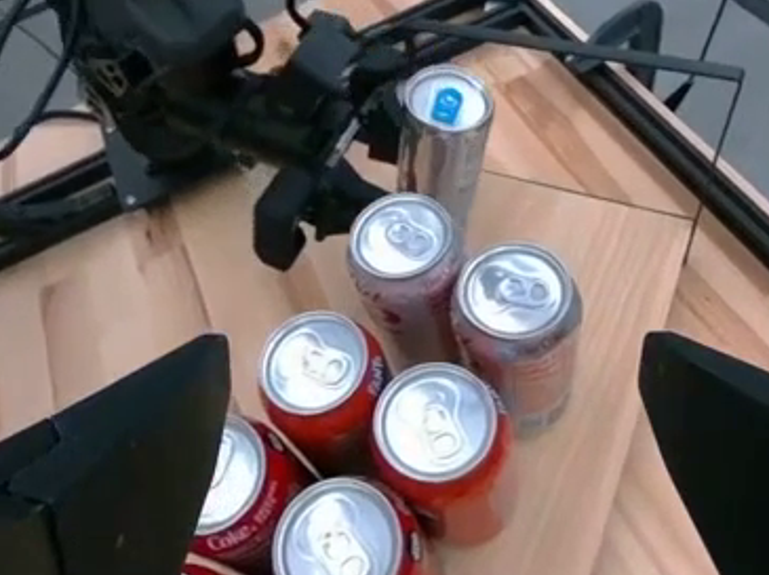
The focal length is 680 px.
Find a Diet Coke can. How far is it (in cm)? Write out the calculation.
Position in the image: (441, 422)
Edge pixels: (373, 453), (508, 453)
Span in the image = 508 - 373 = 135 px
Physical span ≈ 5.9 cm
Distance from the camera = focal length · physical span / span in the image = 680 · 5.9 / 135 = 29.7 cm
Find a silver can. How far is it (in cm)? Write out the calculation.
Position in the image: (447, 123)
Edge pixels: (401, 146), (483, 149)
Span in the image = √((483 - 401)² + (149 - 146)²) = 82 px
Physical span ≈ 4.9 cm
Distance from the camera = focal length · physical span / span in the image = 680 · 4.9 / 82 = 40.6 cm
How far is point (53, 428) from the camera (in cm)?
7.2
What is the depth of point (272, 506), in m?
0.302
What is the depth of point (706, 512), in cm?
8.9
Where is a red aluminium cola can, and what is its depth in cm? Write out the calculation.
Position in the image: (325, 369)
Edge pixels: (305, 453), (336, 315)
Span in the image = √((336 - 305)² + (453 - 315)²) = 141 px
Physical span ≈ 6.8 cm
Distance from the camera = focal length · physical span / span in the image = 680 · 6.8 / 141 = 32.8 cm
